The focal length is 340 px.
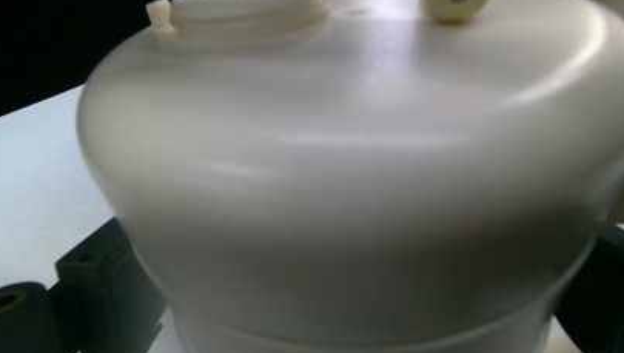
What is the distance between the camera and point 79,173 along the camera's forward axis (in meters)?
0.231

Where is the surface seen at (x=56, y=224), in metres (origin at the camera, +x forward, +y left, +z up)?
(0.192, 0.147, -0.028)

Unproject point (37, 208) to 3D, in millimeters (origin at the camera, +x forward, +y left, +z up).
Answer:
(204, 168, -20)

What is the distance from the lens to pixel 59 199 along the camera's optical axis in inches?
8.26

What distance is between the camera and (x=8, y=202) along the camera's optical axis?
21.1 centimetres

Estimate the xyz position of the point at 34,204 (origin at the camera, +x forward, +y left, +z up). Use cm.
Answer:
(20.8, 17.3, -1.7)

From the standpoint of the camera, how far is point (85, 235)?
0.184m

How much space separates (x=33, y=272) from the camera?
16.7 cm

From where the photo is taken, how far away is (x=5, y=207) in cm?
20.8

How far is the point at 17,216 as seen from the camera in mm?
201

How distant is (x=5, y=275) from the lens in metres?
0.166

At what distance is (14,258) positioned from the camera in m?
0.174
